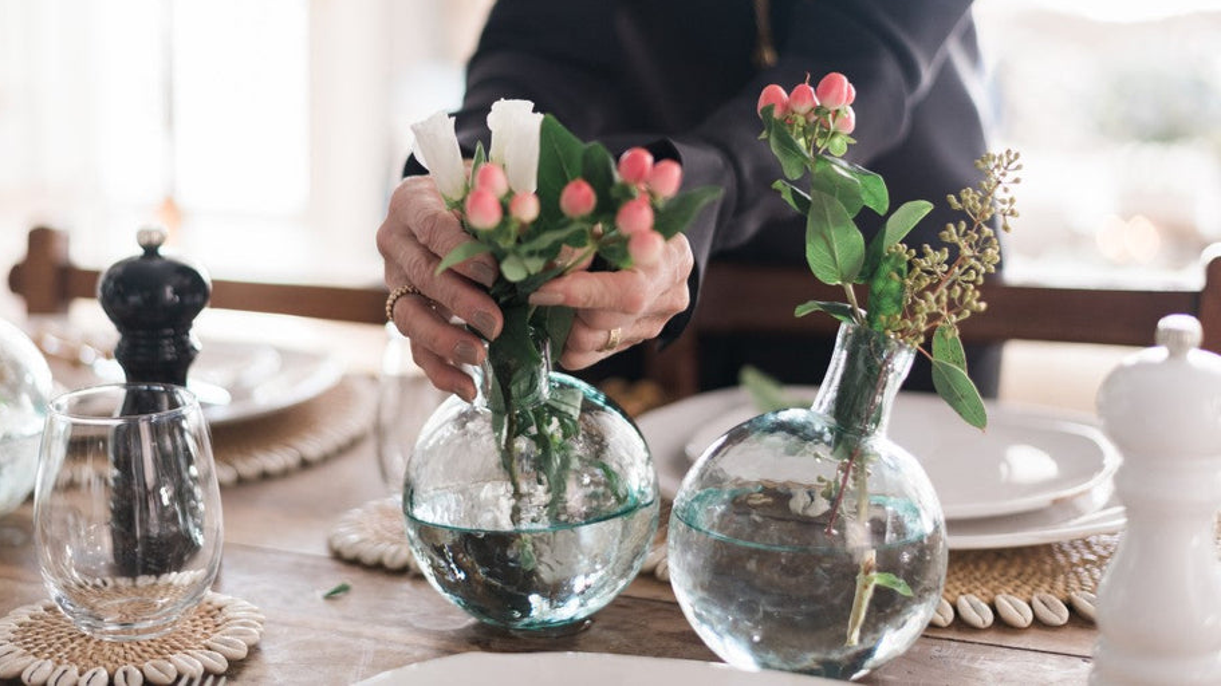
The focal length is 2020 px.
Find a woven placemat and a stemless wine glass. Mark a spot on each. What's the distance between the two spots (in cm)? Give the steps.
Woven placemat: at (996, 582), depth ≈ 105.0 cm
Stemless wine glass: at (127, 508), depth ≈ 96.9 cm
Gap across the image ≈ 43.8 cm
Depth gap = 105.0 - 96.9 = 8.1 cm
Total distance = √(gap across the image² + depth gap²) = √(43.8² + 8.1²) = 44.5 cm
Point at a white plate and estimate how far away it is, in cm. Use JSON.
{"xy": [936, 441], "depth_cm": 119.8}
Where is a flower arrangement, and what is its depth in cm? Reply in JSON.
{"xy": [886, 271], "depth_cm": 90.6}
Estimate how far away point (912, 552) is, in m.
0.911
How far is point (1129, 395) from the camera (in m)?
0.839
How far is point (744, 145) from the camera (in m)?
1.180
